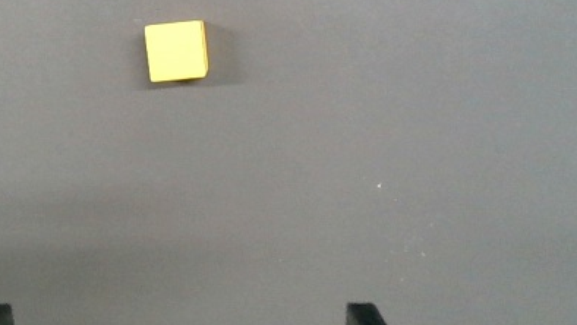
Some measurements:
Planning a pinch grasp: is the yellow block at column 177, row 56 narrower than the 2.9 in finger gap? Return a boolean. true
